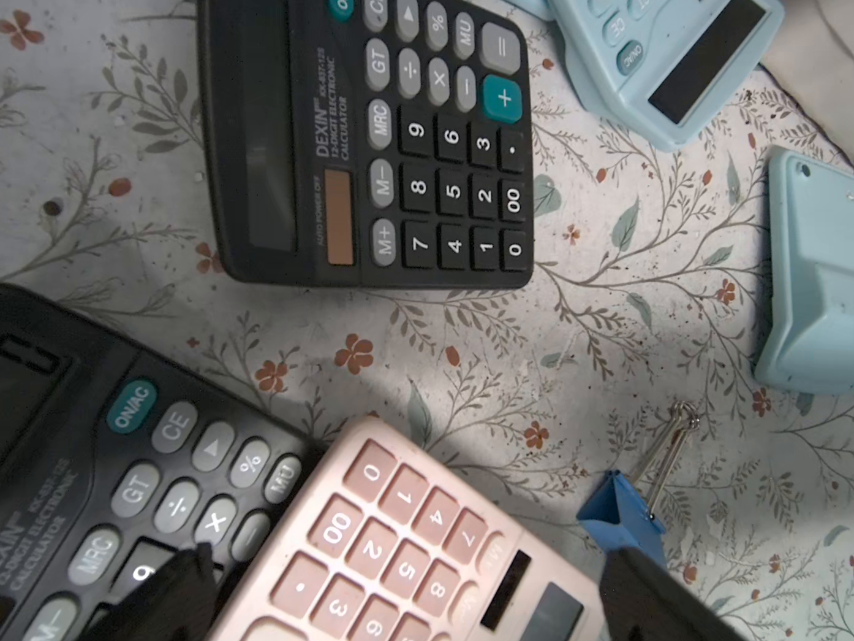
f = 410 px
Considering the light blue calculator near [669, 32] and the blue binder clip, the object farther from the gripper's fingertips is the light blue calculator.
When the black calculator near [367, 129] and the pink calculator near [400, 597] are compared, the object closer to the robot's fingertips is the pink calculator.
